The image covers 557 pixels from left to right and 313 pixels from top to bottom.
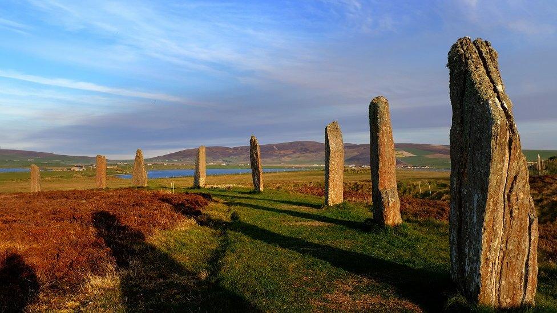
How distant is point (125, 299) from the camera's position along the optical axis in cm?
644

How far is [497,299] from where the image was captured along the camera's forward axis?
5480mm

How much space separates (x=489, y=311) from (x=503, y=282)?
52cm

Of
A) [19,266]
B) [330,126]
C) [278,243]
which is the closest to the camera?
[19,266]

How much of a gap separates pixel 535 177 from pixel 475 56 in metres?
24.0

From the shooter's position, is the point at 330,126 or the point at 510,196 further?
the point at 330,126

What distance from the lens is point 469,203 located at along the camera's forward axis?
5.83 m

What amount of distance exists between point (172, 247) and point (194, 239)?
3.58ft

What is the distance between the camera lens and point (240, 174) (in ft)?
222

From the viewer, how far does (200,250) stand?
10.3 meters

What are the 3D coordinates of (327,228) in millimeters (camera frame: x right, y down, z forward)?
(1920, 2852, 13109)

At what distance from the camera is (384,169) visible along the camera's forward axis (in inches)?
520

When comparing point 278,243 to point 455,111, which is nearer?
point 455,111

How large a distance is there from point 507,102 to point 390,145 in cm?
758

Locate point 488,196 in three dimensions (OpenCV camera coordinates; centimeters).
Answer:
(339, 65, 538)

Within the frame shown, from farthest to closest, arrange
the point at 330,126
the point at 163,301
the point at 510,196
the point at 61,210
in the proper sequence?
the point at 330,126 → the point at 61,210 → the point at 163,301 → the point at 510,196

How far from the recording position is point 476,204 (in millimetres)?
5586

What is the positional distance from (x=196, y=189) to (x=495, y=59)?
27.2 meters

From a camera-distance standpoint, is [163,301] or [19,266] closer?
[163,301]

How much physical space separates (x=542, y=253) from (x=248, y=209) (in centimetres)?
1228

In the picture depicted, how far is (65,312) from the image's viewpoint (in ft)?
19.5

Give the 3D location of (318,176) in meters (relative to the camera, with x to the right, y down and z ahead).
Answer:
(6.89, 3.42, 57.03)

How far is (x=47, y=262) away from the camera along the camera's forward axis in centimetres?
806
